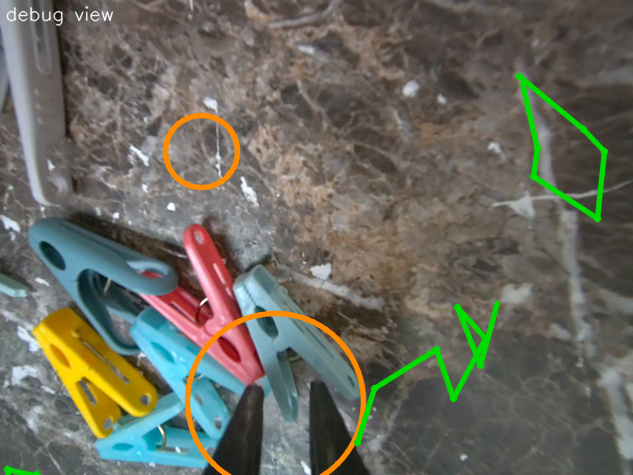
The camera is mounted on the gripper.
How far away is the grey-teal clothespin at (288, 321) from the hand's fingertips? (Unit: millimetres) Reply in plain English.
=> About 27 millimetres straight-line.
